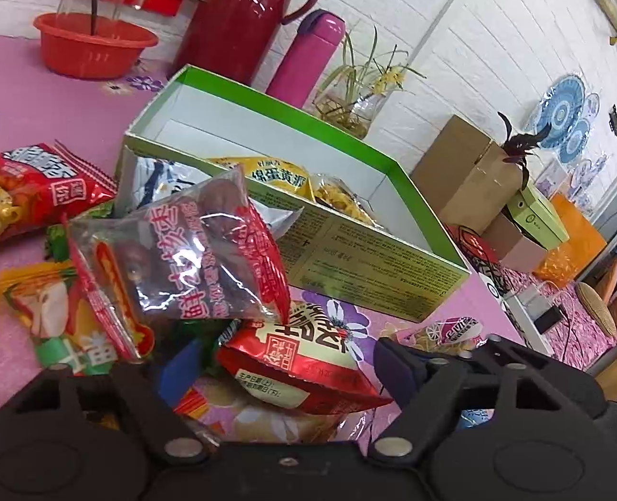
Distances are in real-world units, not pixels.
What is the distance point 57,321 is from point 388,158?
0.39m

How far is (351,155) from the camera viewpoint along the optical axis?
16.31 inches

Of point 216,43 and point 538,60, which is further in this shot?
point 538,60

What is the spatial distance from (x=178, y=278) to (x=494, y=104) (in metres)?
0.99

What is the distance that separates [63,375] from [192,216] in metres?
0.07

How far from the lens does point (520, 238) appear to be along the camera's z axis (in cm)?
88.5

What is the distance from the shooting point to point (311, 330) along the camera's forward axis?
5.74 inches

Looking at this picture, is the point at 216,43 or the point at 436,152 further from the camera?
the point at 436,152

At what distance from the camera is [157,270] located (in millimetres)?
116

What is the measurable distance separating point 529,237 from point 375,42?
750mm

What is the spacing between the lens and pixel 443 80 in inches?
28.70

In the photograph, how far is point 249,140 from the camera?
1.264 feet

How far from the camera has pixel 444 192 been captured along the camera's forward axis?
82.1cm

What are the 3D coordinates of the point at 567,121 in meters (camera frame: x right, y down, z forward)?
(0.941, -0.469, 0.971)

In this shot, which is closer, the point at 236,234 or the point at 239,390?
the point at 236,234

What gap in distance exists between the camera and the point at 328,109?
0.59 meters

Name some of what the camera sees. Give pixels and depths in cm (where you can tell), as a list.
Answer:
- open green box (328, 143): 40.1 cm
- red packet (295, 362): 13.4 cm
- plant jar (352, 109): 58.5 cm
- red thermos (252, 5): 41.0 cm
- yellow packet (276, 179)

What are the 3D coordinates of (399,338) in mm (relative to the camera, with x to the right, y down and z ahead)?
(74, 71, 275)
